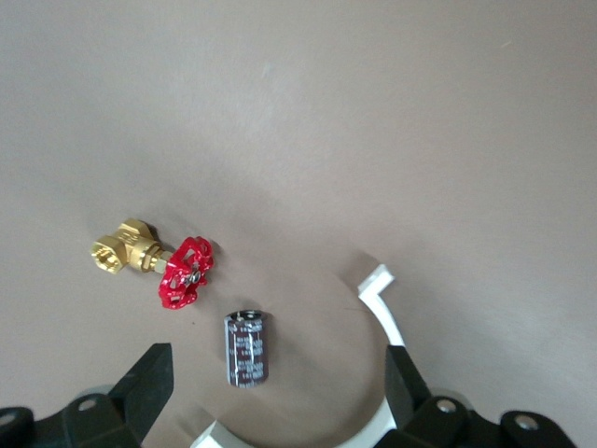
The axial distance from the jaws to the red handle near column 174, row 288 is 2.5 inches.
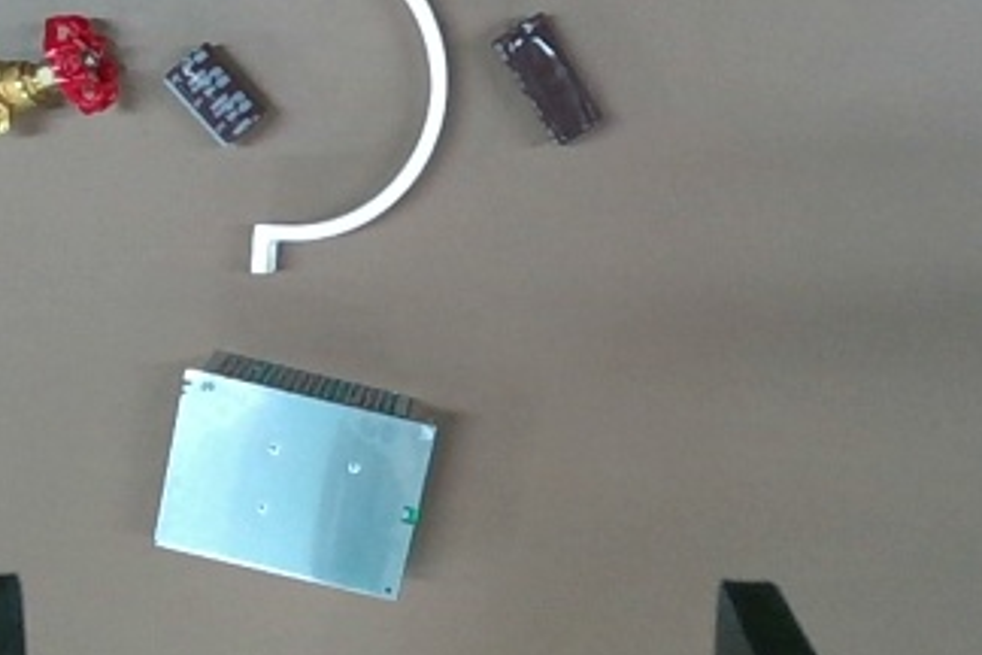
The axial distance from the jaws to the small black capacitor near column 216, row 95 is 16.7 inches.
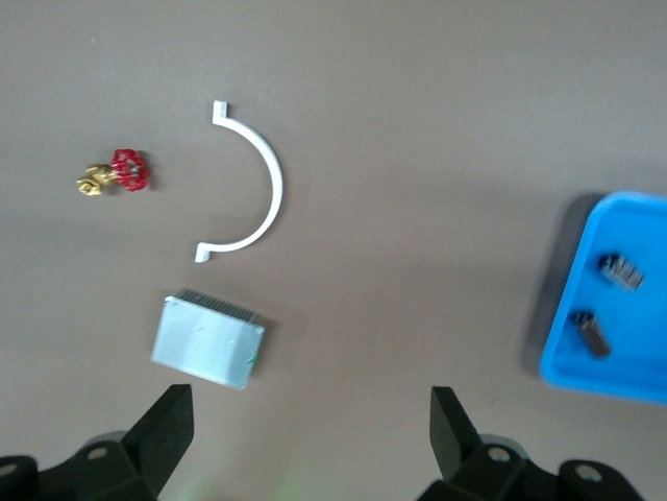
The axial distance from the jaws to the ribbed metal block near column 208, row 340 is 14.0 inches.
